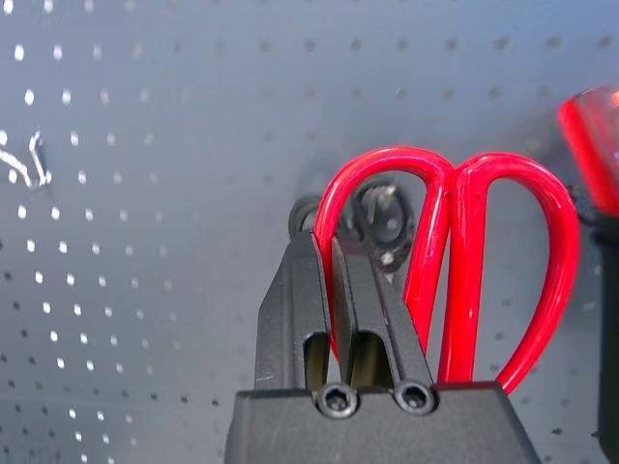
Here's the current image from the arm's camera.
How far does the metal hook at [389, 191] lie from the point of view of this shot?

around 22.9 cm

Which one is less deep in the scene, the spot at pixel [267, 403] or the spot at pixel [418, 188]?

the spot at pixel [267, 403]

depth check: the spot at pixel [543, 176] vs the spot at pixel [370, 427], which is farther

the spot at pixel [543, 176]

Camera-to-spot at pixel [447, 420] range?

around 6.4 cm

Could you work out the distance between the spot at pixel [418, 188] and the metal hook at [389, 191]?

around 1.8 cm

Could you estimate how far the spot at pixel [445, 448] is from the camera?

around 6.1 cm

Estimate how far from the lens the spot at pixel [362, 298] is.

around 9.8 cm

